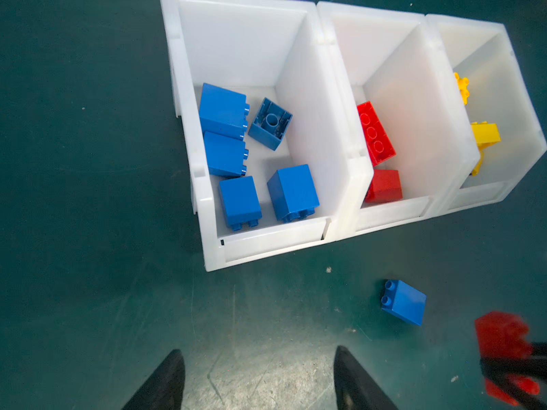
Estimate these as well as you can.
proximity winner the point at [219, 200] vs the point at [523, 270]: The point at [219, 200].
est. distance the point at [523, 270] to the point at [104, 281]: 504 millimetres.
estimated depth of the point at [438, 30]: 245 millimetres.
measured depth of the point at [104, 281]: 173 millimetres.
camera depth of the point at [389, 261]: 266 millimetres.
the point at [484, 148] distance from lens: 278 millimetres.
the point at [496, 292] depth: 309 millimetres.
